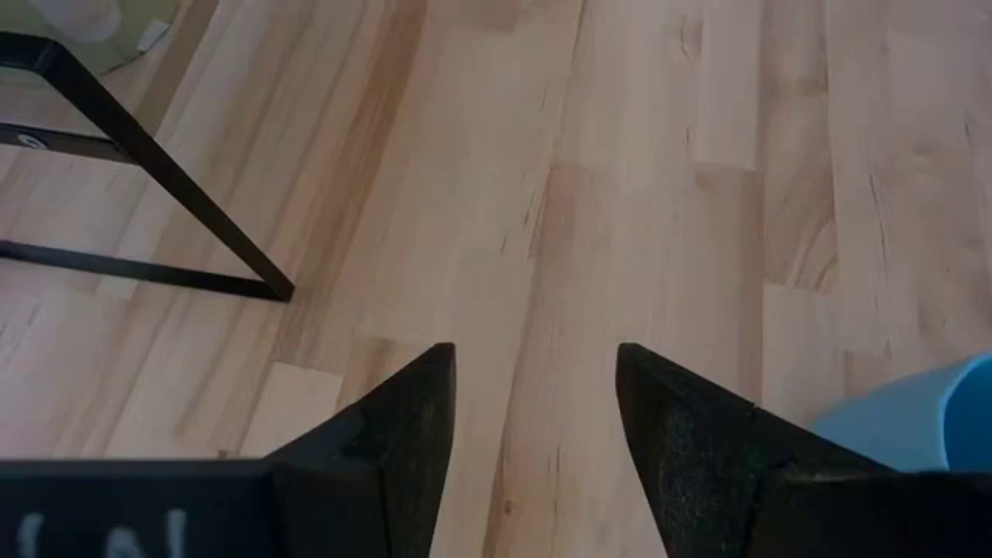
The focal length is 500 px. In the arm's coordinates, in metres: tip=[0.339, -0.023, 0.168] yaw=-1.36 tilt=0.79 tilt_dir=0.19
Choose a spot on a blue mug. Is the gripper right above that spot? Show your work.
Blue mug: at (918, 425)
Spot straight below the gripper: (513, 461)
Offset right in the image: about 0.152 m
Offset up in the image: about 0.003 m
Image right, in the arm's axes = (cos(yaw), sin(yaw)) = (cos(-1.36), sin(-1.36)) = (0.209, -0.978)
Image up, in the arm's axes = (-sin(yaw), cos(yaw)) = (0.978, 0.209)
Move = offset right * image right + offset up * image up = 0.152 * (0.209, -0.978) + 0.003 * (0.978, 0.209) = (0.035, -0.148) m
Target = tip + move = (0.339, -0.023) + (0.035, -0.148) = (0.374, -0.171) m
Distance to move = sqrt(0.035^2 + (-0.148)^2) = 0.152 m
Lined up (within 0.02 m)? 0.152 >= 0.02, so no
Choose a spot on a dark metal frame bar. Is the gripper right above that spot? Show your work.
Dark metal frame bar: at (36, 55)
Spot straight below the gripper: (513, 461)
Offset right in the image: about -0.135 m
Offset up in the image: about 0.083 m
Image right, in the arm's axes = (cos(yaw), sin(yaw)) = (cos(-1.36), sin(-1.36)) = (0.209, -0.978)
Image up, in the arm's axes = (-sin(yaw), cos(yaw)) = (0.978, 0.209)
Move = offset right * image right + offset up * image up = -0.135 * (0.209, -0.978) + 0.083 * (0.978, 0.209) = (0.053, 0.149) m
Target = tip + move = (0.339, -0.023) + (0.053, 0.149) = (0.392, 0.126) m
Distance to move = sqrt(0.053^2 + 0.149^2) = 0.158 m
Lined up (within 0.02 m)? 0.158 >= 0.02, so no
